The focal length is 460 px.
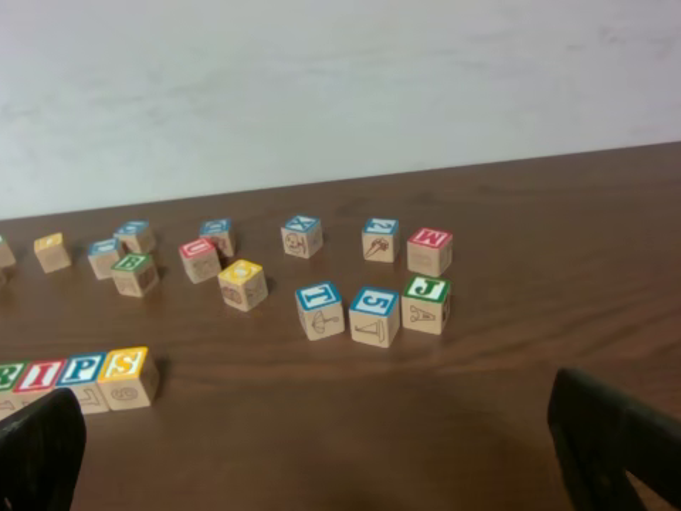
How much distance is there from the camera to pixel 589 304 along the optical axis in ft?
1.19

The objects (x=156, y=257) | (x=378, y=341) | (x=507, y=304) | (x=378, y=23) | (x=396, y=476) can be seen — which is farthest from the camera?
(x=378, y=23)

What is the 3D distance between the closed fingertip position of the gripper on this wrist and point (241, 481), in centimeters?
19.8

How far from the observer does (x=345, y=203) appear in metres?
0.56

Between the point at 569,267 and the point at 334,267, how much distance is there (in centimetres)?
20.3

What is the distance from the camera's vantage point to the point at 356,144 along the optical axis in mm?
596

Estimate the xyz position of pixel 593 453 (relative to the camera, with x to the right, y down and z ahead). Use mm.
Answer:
(45, 36, 86)

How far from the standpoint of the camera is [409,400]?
0.987 feet

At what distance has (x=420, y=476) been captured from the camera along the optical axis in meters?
0.26

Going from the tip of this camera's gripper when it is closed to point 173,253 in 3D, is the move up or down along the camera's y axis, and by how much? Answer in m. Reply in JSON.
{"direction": "up", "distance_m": 0.037}

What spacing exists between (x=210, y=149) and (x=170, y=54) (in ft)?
0.40

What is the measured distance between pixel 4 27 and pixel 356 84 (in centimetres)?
42.0

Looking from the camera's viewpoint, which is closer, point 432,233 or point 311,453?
point 311,453

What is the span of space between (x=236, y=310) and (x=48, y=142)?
15.69 inches

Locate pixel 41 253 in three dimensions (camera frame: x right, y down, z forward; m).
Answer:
(-0.324, -0.002, 0.472)

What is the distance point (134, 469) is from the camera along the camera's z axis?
0.894 ft

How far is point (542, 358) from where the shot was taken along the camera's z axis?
32.1 cm

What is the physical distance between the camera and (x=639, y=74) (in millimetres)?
569

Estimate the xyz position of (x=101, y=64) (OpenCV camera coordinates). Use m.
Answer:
(-0.289, -0.231, 0.531)

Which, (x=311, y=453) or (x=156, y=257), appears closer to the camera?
(x=311, y=453)

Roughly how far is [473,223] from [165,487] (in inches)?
14.49

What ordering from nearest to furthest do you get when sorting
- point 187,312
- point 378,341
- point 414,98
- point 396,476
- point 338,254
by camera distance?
point 396,476 < point 378,341 < point 187,312 < point 338,254 < point 414,98

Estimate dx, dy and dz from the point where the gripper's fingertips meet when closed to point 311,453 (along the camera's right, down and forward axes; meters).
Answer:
(-0.010, 0.083, 0.179)

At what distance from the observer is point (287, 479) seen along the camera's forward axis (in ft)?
0.85

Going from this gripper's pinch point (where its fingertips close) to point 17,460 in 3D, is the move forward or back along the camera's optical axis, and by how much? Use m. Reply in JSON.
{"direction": "back", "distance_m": 0.025}

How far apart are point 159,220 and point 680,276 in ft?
1.75

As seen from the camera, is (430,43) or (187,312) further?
(430,43)
